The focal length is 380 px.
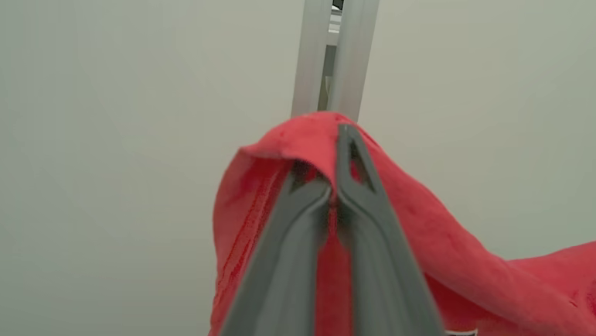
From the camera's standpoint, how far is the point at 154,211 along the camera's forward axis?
421mm

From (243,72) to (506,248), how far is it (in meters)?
0.494

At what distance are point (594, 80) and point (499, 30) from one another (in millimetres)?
206

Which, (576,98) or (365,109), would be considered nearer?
(365,109)

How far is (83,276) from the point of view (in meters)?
0.430

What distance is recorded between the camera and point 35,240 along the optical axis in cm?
40.0

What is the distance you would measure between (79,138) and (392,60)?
13.32 inches

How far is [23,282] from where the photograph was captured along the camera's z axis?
0.416m

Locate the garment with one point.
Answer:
[520,307]

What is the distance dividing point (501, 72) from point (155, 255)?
0.480 metres

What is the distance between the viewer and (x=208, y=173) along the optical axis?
1.372ft

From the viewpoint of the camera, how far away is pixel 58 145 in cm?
36.7

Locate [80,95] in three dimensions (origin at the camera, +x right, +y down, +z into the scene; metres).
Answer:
(-0.203, -0.068, 0.354)

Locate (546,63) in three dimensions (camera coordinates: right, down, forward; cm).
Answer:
(34.4, -14.3, 48.3)

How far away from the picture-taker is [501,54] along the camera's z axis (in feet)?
1.504

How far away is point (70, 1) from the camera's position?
319 mm

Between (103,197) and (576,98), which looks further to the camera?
(576,98)

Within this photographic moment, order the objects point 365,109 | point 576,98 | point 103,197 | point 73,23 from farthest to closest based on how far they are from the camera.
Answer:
point 576,98 > point 365,109 > point 103,197 > point 73,23
